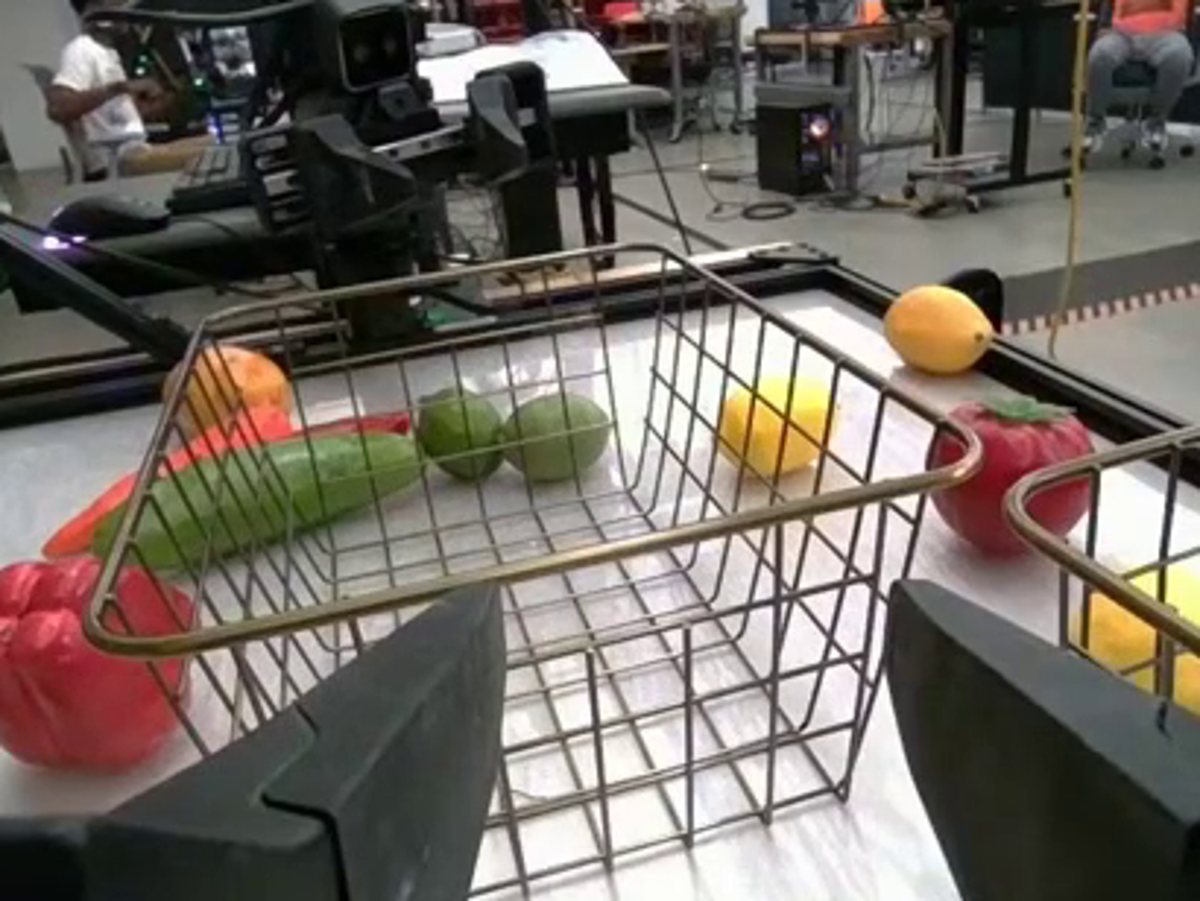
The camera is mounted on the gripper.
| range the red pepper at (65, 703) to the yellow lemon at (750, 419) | 31.9 centimeters |
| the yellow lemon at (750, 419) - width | 5.7 centimeters |
